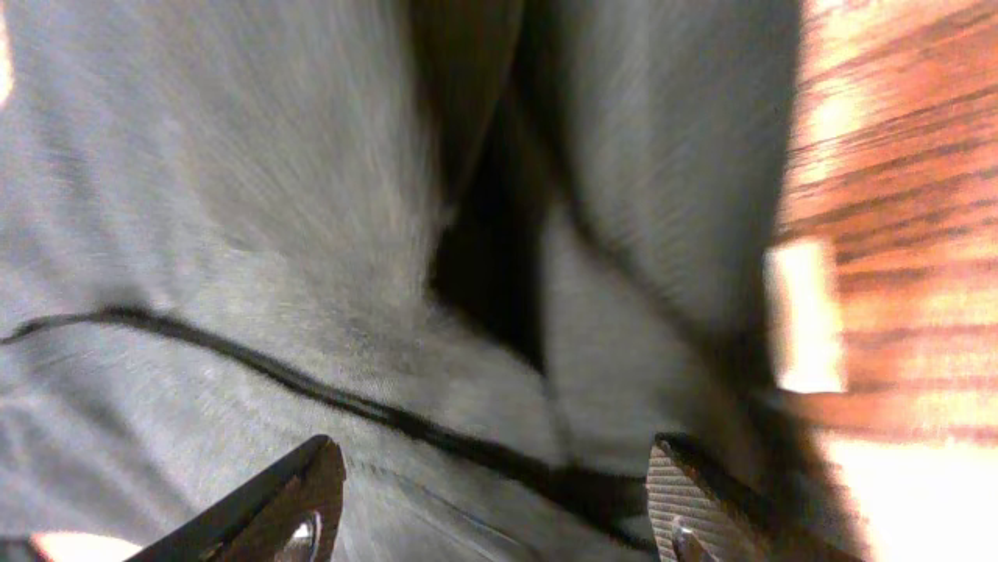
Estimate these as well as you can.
(1) What's the approach-axis offset to the grey garment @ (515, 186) from the fingertips, in m?
Solution: 0.029
(2) Estimate how far the grey garment sits to the left or right of the gripper tips. (in m)
Solution: 0.004 right
(3) Based on the wrist camera, what up or down move of the end effector aligns it with the grey garment, in m?
Solution: 0.046 up
